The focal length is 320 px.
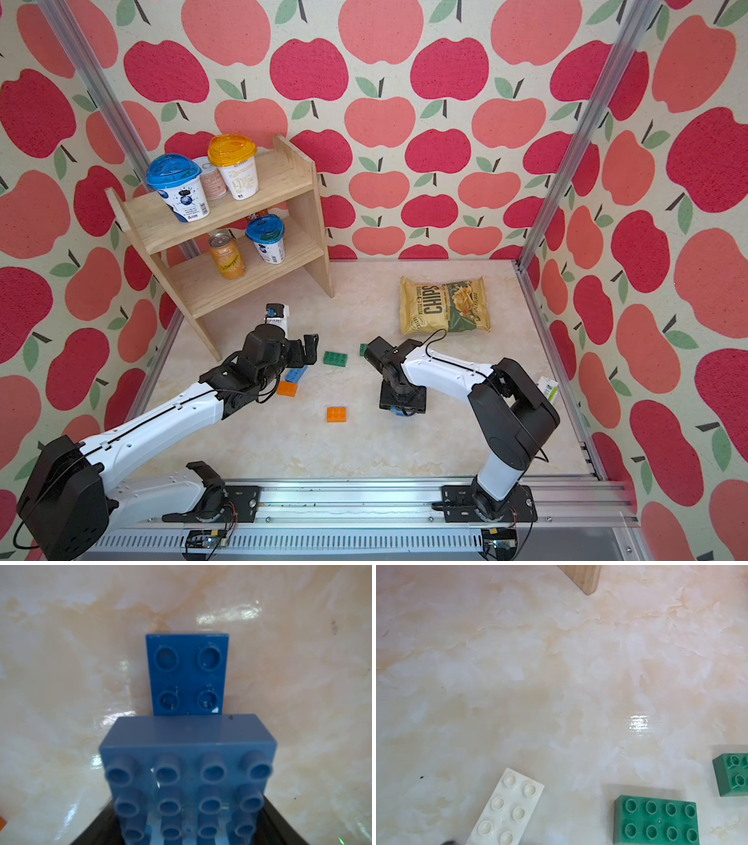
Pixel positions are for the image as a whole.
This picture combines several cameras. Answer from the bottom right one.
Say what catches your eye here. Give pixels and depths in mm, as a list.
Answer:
- green lego brick (657, 821): 240 mm

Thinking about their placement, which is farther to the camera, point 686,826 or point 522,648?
point 522,648

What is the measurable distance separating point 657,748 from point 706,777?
0.051 m

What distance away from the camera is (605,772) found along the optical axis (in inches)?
10.74

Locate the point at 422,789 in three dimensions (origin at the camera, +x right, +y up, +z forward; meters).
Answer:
(-0.100, -0.057, 0.260)

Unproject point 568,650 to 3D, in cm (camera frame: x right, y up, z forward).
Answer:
(0.8, 5.3, 32.2)

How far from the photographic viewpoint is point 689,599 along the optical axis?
1.204ft

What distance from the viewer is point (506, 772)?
250 millimetres

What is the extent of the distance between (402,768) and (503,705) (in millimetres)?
84

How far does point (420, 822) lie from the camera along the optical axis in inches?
9.90

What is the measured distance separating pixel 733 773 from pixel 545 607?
0.241m

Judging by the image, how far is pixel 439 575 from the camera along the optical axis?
347 millimetres

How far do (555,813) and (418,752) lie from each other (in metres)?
0.115

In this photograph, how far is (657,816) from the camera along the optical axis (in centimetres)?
24.2

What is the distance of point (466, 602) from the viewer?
336mm

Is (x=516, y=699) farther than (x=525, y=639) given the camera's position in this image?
No

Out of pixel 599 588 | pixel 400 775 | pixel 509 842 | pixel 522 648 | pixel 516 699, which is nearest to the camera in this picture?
pixel 509 842

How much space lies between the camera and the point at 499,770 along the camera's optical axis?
26.9 cm
